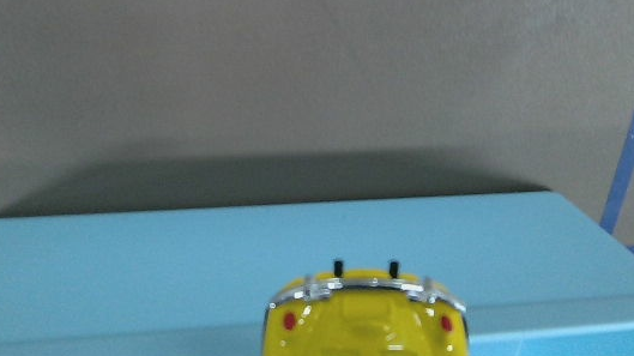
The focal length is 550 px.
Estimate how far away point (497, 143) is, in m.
0.279
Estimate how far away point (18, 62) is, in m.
0.229
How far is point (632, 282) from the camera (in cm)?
22.2
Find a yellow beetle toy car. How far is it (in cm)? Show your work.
Pixel: (364, 345)
Endpoints: (264, 343), (466, 343)
Apparent size = 466 - 264 = 202 px
Physical size ~ 4.4 cm
Depth = focal length * physical size / apparent size = 550 * 4.4 / 202 = 12.0 cm
